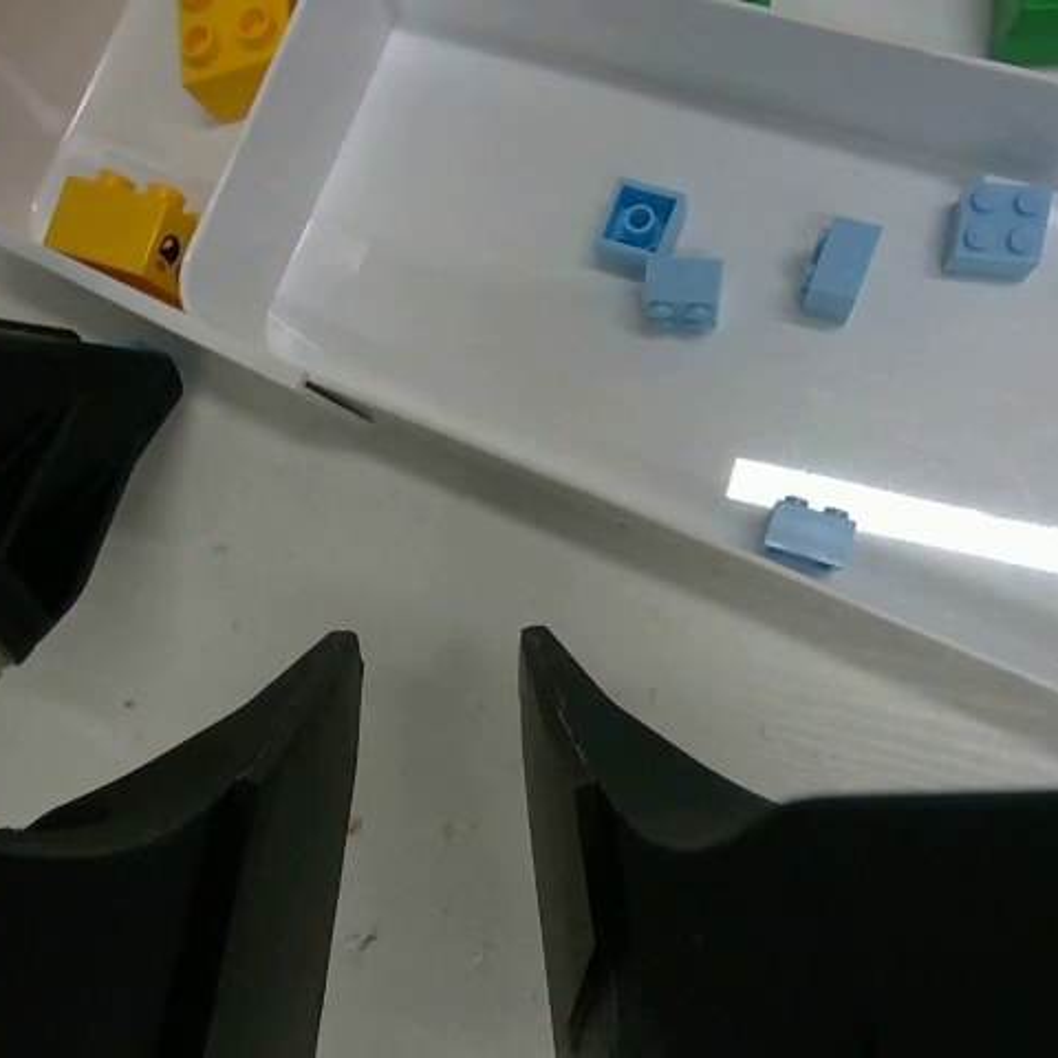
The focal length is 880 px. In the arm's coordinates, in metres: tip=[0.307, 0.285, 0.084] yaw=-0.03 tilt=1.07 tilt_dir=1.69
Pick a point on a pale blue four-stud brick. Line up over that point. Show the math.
Pale blue four-stud brick: at (644, 221)
Going straight down, the gripper lands at: (517, 657)
Offset right in the image ~ 0.036 m
Offset up in the image ~ 0.097 m
Image right, in the arm's axes = (cos(yaw), sin(yaw)) = (cos(-0.03), sin(-0.03)) = (1.000, -0.030)
Image up, in the arm's axes = (-sin(yaw), cos(yaw)) = (0.030, 1.000)
Move = offset right * image right + offset up * image up = 0.036 * (1.000, -0.030) + 0.097 * (0.030, 1.000) = (0.039, 0.096) m
Target = tip + move = (0.307, 0.285) + (0.039, 0.096) = (0.346, 0.381) m
Distance to move = sqrt(0.039**2 + 0.096**2) = 0.104 m
Lined up already (within 0.02 m)? 0.104 >= 0.02, so no
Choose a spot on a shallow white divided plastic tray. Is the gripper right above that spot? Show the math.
Shallow white divided plastic tray: at (404, 203)
Going straight down, the gripper lands at: (517, 657)
Offset right in the image ~ -0.024 m
Offset up in the image ~ 0.115 m
Image right, in the arm's axes = (cos(yaw), sin(yaw)) = (cos(-0.03), sin(-0.03)) = (1.000, -0.030)
Image up, in the arm's axes = (-sin(yaw), cos(yaw)) = (0.030, 1.000)
Move = offset right * image right + offset up * image up = -0.024 * (1.000, -0.030) + 0.115 * (0.030, 1.000) = (-0.021, 0.116) m
Target = tip + move = (0.307, 0.285) + (-0.021, 0.116) = (0.286, 0.401) m
Distance to move = sqrt((-0.021)**2 + 0.116**2) = 0.118 m
Lined up (within 0.02 m)? 0.118 >= 0.02, so no
